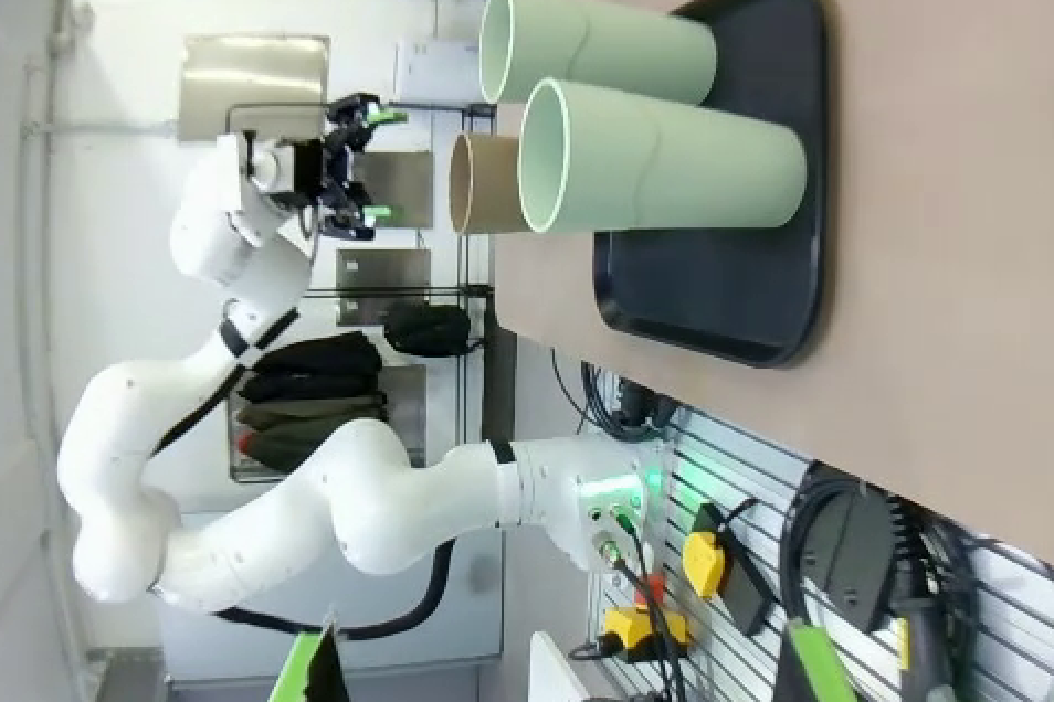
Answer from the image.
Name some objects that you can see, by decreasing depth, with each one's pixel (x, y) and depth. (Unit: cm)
- black bag: [409, 327], 413.7 cm
- black bag: [350, 354], 401.7 cm
- black bag: [275, 385], 385.4 cm
- yellow plug: [703, 559], 82.8 cm
- brown paper cup: [482, 168], 59.3 cm
- light green cup: [591, 160], 39.9 cm

